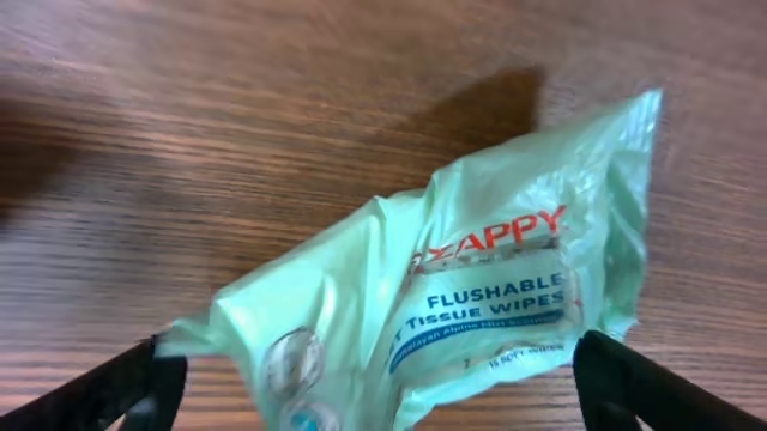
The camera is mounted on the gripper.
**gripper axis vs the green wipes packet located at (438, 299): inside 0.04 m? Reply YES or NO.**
YES

